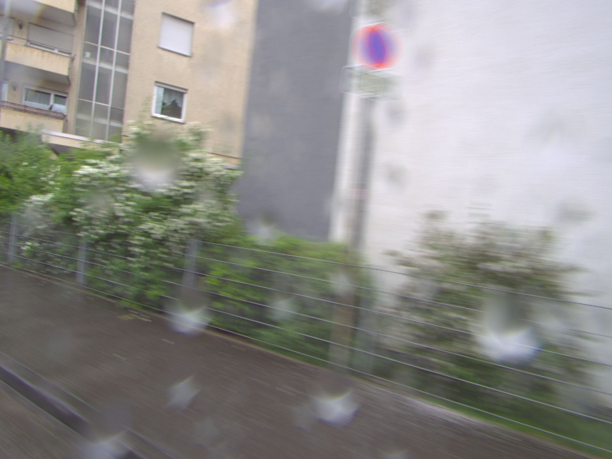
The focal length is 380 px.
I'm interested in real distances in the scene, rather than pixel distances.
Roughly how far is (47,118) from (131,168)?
49.6 feet

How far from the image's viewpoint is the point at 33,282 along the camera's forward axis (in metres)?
6.94

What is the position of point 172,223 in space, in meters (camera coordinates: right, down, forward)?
(-1.81, -0.07, 5.08)

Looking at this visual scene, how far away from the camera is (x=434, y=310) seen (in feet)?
11.9

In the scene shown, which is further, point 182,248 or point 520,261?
point 182,248

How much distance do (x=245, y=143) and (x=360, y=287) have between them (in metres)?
4.05

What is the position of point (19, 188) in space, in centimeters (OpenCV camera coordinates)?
(-626, -85, 814)

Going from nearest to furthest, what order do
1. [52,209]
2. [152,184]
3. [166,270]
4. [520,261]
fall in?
[520,261] < [166,270] < [152,184] < [52,209]

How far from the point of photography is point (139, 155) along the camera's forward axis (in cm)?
578

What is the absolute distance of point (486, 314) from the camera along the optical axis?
3.49 metres

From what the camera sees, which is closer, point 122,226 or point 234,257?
point 234,257

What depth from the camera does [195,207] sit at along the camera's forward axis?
5.38m

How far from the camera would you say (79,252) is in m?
6.31

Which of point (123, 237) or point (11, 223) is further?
point (11, 223)

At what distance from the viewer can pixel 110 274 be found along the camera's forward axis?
584 centimetres

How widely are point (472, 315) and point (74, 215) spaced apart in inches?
227

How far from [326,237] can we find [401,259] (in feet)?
6.13

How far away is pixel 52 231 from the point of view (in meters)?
7.04

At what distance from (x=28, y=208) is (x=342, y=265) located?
20.9ft

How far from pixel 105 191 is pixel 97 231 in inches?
26.8

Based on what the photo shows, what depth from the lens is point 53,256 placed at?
799 cm

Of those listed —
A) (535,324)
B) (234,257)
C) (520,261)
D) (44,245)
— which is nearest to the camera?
(535,324)

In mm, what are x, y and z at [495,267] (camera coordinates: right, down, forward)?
(1793, 346, 3602)
